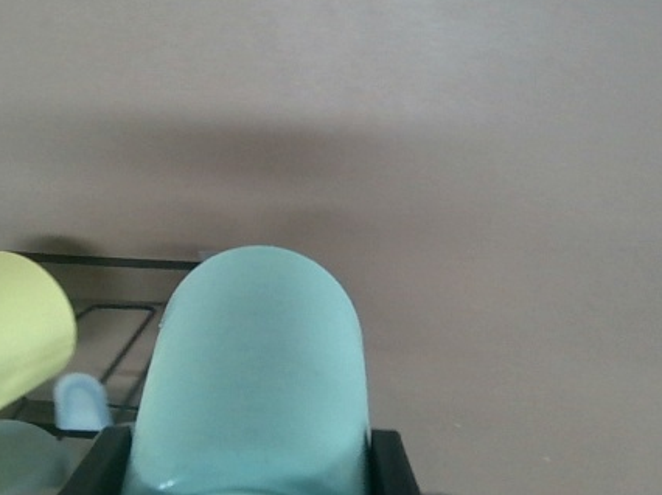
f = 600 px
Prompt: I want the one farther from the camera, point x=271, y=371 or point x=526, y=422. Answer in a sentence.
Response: Point x=526, y=422 is the more distant one.

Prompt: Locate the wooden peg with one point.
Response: I can't see the wooden peg here.

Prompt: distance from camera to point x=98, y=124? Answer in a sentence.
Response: That's 35.7 cm.

